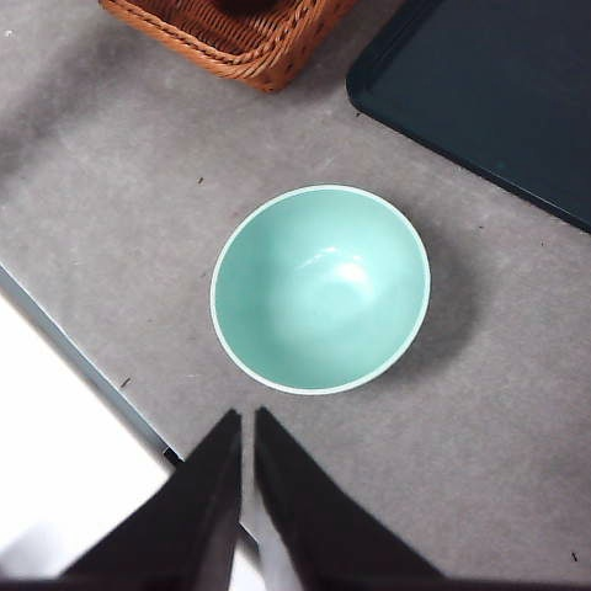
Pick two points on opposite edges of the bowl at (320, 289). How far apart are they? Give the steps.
Physical span: about 11.6 cm
Edge pixels: (211, 289), (429, 289)
Apparent span = 429 - 211 = 218 px
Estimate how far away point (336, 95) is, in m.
0.400
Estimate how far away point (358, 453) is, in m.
0.316
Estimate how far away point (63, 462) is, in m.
0.374
